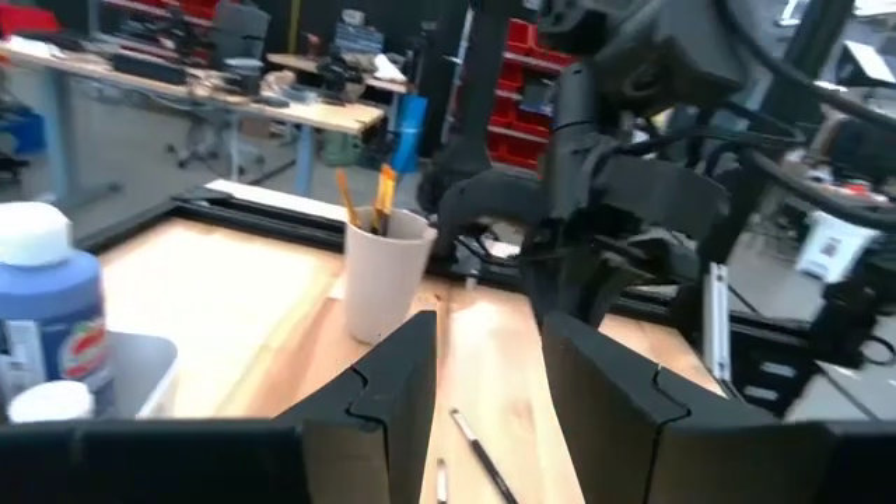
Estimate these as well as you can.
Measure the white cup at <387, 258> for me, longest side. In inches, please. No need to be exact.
5 in

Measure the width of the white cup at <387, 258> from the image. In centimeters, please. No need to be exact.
7 cm

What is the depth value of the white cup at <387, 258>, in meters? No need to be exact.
0.41 m

